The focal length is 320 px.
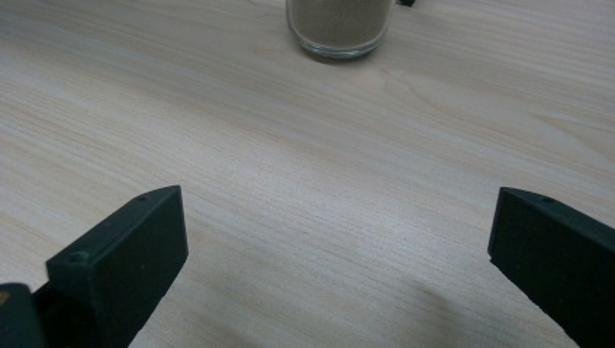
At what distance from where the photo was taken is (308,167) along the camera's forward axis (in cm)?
18.3

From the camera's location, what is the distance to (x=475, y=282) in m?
0.146

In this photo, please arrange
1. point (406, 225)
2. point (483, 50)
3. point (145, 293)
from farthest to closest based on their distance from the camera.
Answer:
point (483, 50)
point (406, 225)
point (145, 293)

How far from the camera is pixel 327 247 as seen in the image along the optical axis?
0.510ft

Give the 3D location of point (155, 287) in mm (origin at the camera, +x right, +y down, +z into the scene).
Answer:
(-37, 28, 77)

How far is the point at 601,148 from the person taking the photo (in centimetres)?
18.9

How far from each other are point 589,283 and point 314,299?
0.324 feet

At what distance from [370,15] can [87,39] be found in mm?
220

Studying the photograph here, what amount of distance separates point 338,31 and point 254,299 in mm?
177

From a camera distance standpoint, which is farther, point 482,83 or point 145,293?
point 482,83

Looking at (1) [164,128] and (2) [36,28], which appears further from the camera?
(2) [36,28]

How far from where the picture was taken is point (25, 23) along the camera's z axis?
25.9 centimetres

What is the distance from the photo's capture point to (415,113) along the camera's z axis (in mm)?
206

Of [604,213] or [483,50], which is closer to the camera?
[604,213]

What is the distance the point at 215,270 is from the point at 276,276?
2.9 centimetres

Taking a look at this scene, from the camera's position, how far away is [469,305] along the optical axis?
0.460 ft

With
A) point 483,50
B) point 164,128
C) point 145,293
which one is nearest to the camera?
point 145,293

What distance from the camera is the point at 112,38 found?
9.84 inches

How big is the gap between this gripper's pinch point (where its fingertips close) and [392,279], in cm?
6.3

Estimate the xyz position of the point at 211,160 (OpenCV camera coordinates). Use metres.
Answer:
(-0.056, -0.008, 0.185)

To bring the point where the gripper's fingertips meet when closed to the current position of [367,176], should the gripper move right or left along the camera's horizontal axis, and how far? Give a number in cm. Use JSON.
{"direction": "right", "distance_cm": 2.6}

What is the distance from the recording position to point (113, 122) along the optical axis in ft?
0.656

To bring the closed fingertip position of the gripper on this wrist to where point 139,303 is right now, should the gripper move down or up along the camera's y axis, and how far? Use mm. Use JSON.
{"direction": "down", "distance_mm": 23}

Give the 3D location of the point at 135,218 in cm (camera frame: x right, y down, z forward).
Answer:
(-3.9, 1.0, 7.1)

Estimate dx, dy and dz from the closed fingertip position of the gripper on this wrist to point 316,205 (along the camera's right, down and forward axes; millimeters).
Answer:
(-4, 10, 56)

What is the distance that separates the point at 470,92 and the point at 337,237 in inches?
5.69

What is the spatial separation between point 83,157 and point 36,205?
3.4 cm
